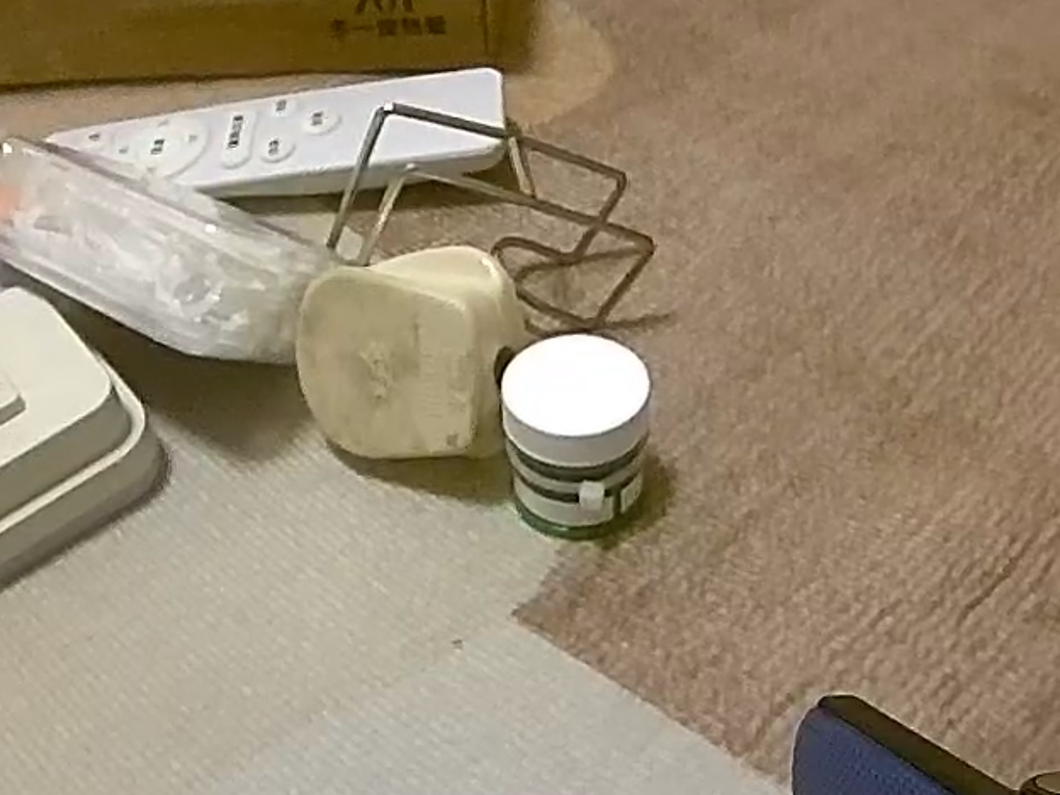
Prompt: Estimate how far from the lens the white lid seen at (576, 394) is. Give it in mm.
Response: Around 263 millimetres.

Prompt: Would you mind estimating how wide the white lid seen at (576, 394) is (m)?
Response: 0.03 metres or so.

